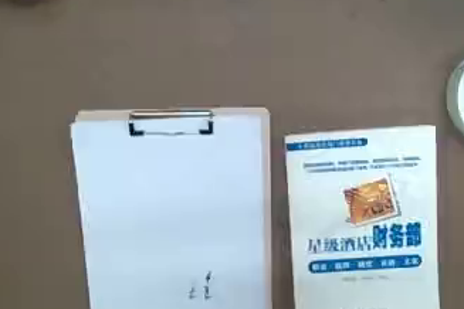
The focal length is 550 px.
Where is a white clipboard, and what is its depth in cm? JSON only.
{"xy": [173, 236], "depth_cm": 65.3}
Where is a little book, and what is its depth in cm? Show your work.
Position in the image: (365, 226)
Edges: (292, 235), (438, 226)
Span in pixels = sqrt((438 - 292)^2 + (235 - 226)^2) = 146 px
True span: about 16.9 cm
Distance = focal length * true span / span in pixels = 550 * 16.9 / 146 = 63.7 cm
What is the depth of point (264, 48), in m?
0.614
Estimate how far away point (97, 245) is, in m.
0.659
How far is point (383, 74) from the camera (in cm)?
61.8
